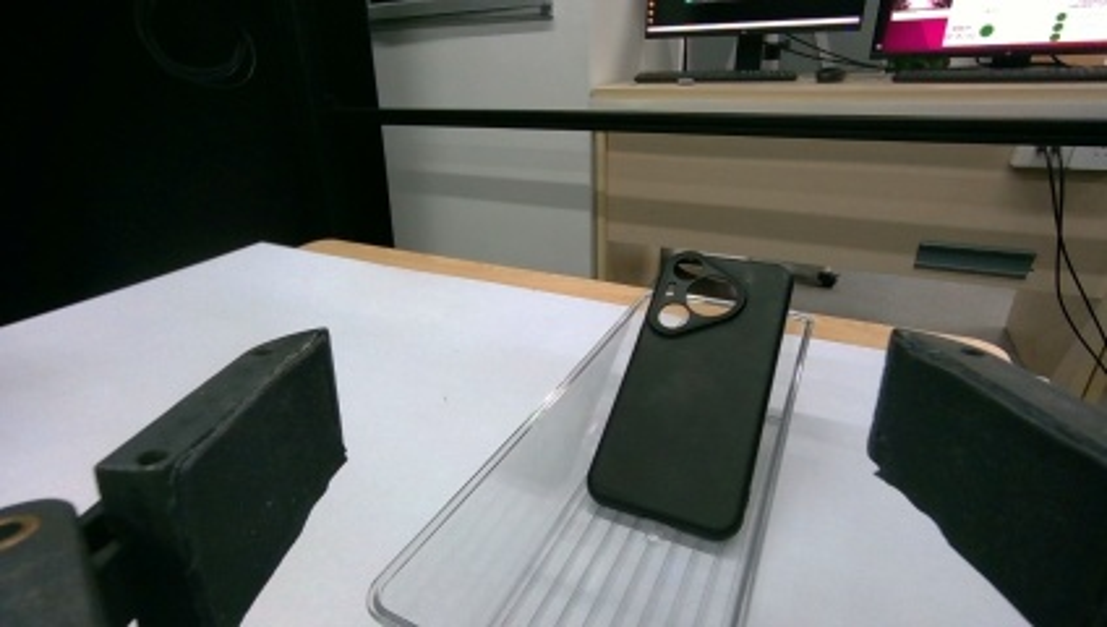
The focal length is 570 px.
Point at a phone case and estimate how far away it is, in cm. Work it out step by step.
Position in the image: (693, 393)
Opposite edges: (628, 364), (765, 408)
Size in pixels = √((765 - 628)² + (408 - 364)²) = 144 px
Physical size ≈ 7.5 cm
Depth = focal length × physical size / size in pixels = 570 × 7.5 / 144 = 29.7 cm
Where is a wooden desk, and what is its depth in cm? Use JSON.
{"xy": [847, 184], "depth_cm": 132.7}
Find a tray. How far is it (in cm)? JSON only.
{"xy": [523, 549], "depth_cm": 25.2}
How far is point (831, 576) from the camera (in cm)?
24.6
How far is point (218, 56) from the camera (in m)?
1.44
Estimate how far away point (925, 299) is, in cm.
202.1
